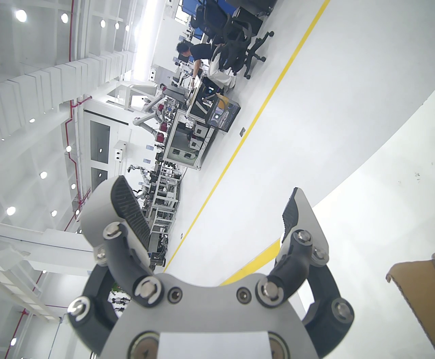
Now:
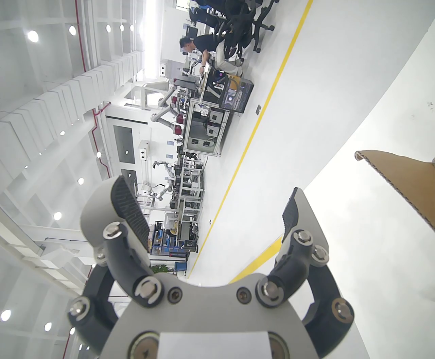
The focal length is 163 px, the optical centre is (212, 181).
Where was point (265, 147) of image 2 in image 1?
[245, 169]
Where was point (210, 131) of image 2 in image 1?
[193, 144]
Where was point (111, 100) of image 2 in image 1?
[93, 95]
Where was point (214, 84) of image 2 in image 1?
[202, 100]
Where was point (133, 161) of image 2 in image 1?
[106, 161]
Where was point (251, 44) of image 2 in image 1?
[242, 70]
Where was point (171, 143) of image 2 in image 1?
[150, 148]
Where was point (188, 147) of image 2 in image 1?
[168, 156]
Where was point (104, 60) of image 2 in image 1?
[92, 53]
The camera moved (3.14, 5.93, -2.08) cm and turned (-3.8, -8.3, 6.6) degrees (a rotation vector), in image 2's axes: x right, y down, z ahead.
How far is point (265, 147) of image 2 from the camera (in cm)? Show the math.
In image 1: (245, 169)
Lens distortion: small
Without the rotation = (245, 169) rotated by (3.8, 8.3, -6.6) degrees = (268, 152)
Parallax in y = 152 − 147 = 5 px, too small to triangulate
Estimated depth ≈ 193.1 cm
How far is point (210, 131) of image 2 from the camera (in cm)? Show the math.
In image 1: (193, 144)
Lens distortion: small
Without the rotation = (193, 144) rotated by (3.8, 8.3, -6.6) degrees = (212, 134)
Parallax in y = 134 − 131 = 3 px, too small to triangulate
Estimated depth ≈ 346.3 cm
